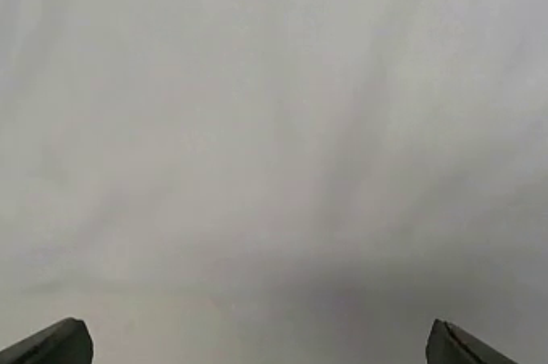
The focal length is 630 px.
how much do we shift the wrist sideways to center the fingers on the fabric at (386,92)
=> Right by 1.8 in.
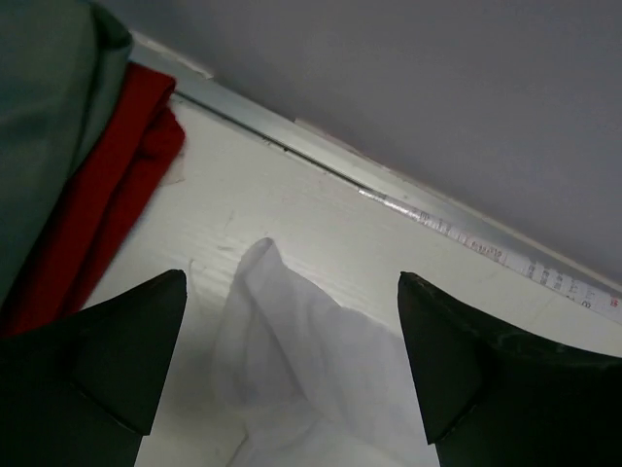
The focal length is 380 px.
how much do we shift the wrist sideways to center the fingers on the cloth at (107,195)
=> Left by 4.4 in.
